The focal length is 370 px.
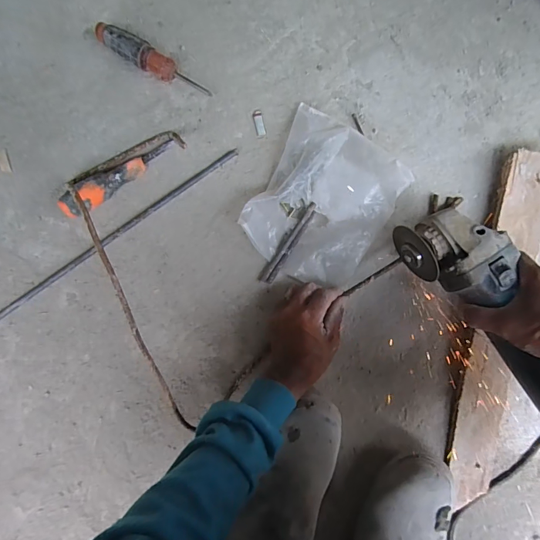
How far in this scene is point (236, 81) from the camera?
485mm

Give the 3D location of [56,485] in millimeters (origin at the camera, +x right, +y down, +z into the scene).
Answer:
(-270, 272, 470)

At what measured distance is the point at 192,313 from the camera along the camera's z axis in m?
0.482

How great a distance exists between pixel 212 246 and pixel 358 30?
13.46 inches

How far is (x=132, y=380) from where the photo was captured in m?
0.479

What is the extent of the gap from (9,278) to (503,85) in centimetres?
69.1

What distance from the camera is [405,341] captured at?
488 millimetres

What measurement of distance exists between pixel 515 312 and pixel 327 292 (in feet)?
0.621

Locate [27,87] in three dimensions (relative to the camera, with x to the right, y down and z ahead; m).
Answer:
(-0.310, -0.234, 0.476)

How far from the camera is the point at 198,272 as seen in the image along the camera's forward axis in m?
0.484

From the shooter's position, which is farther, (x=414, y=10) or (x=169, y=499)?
(x=414, y=10)

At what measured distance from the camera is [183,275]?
19.04 inches

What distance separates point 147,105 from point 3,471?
50.0 cm

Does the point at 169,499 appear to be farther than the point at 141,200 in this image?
No

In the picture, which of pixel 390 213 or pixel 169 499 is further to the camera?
pixel 390 213

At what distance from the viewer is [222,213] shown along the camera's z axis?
0.485 meters

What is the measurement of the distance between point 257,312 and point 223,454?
7.10 inches

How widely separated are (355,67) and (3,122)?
0.461 metres

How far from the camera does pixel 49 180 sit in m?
0.479

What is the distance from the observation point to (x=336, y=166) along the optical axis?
1.540 ft

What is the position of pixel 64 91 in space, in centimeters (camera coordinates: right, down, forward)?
(-26.4, -23.0, 47.9)
